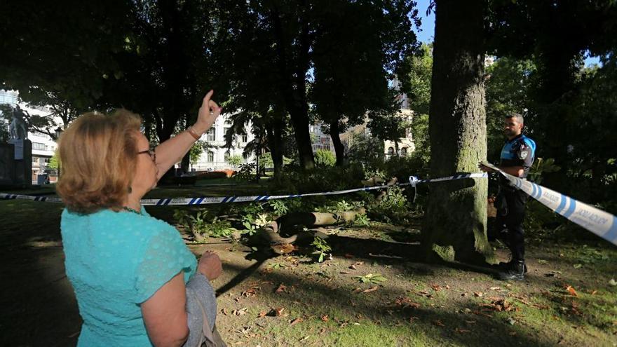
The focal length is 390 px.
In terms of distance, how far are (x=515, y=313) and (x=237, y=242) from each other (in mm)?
4204

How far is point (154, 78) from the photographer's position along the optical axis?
22.3m

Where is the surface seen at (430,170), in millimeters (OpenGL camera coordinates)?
(1576, 36, -5012)

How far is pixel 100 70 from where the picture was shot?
7969 millimetres

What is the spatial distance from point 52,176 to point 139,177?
6081cm

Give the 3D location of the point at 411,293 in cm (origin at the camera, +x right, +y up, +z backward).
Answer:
(107, -125, -405)

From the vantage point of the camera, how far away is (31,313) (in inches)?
149

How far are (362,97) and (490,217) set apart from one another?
10.5 meters

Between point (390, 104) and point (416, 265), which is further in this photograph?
point (390, 104)

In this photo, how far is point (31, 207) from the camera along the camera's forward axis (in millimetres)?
11148

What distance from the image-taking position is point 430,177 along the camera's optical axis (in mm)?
5039

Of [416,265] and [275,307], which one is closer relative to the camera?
[275,307]

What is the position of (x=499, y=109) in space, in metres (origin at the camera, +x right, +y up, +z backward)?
(15.04, 5.08, -30.62)

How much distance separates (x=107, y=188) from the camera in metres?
1.30

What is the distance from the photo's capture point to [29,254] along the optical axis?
232 inches

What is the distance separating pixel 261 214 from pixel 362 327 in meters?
4.05

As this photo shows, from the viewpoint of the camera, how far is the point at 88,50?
698cm

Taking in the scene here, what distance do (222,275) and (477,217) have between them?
3.19 metres

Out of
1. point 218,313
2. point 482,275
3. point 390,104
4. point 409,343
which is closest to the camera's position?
point 409,343

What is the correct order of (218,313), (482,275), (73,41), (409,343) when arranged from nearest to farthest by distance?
(409,343) < (218,313) < (482,275) < (73,41)

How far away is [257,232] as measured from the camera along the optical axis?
5.93 m

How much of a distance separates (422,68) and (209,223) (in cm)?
3597

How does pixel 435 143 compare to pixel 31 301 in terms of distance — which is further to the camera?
pixel 435 143
